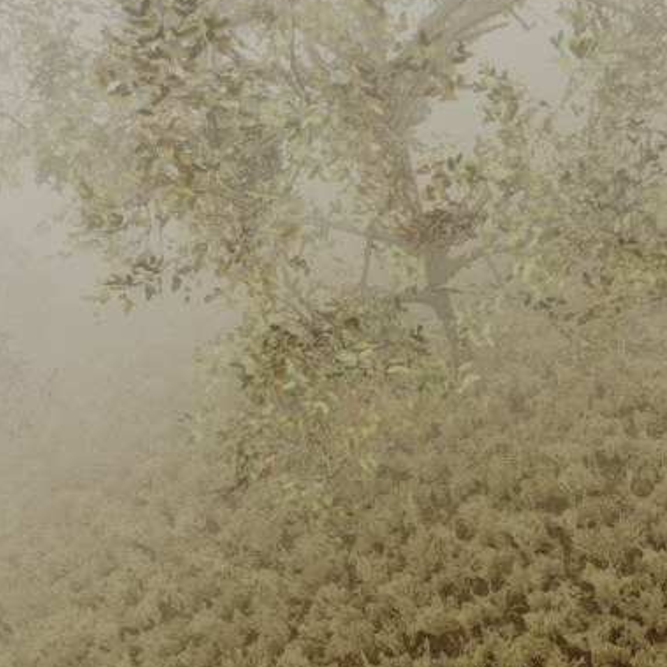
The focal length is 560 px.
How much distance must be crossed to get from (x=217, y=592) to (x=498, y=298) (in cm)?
624

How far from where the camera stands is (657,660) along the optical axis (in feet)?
16.5

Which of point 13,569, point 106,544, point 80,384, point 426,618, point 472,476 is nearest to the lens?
point 426,618

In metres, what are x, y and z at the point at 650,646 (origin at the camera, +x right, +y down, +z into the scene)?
(3.37, 3.32, 5.24)

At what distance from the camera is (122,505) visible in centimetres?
1113

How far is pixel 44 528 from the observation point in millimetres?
11853

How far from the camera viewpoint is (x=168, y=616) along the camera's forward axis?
8.64 m

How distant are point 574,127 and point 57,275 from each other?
25.5 m

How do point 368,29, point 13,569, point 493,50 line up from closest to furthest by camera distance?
point 368,29 < point 13,569 < point 493,50

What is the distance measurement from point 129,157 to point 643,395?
9.40m

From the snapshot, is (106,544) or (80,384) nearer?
(106,544)

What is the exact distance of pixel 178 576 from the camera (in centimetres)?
899

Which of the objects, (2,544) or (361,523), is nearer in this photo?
(361,523)

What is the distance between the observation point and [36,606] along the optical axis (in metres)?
9.56

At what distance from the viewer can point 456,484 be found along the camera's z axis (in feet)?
28.9

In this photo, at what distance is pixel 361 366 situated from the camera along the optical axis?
5664 millimetres

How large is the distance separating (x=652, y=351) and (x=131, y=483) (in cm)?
1054

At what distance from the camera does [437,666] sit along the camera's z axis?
6085 mm

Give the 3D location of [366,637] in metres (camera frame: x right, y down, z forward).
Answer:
(0.42, 3.87, 6.61)

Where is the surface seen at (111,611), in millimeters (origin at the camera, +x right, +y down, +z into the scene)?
(-3565, 4531, 8890)

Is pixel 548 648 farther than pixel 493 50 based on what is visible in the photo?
No

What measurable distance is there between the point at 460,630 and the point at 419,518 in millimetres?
2127

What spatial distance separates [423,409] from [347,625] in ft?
14.3
